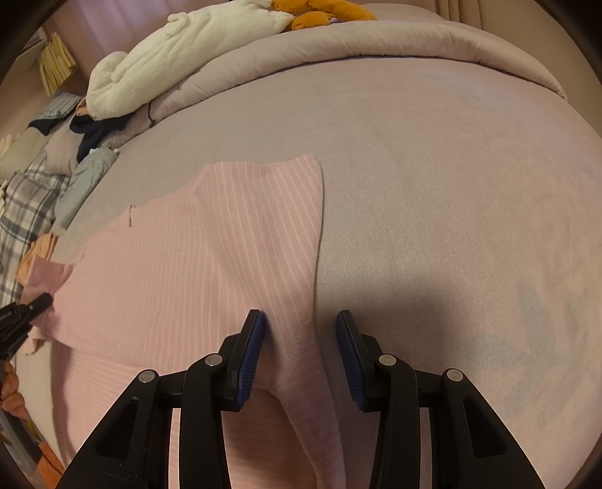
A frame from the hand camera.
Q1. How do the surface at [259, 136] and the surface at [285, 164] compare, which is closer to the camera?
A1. the surface at [285, 164]

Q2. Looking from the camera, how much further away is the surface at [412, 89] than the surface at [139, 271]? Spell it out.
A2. four centimetres

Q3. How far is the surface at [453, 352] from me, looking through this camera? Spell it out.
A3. eight centimetres

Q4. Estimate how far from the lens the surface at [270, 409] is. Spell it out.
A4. nine centimetres

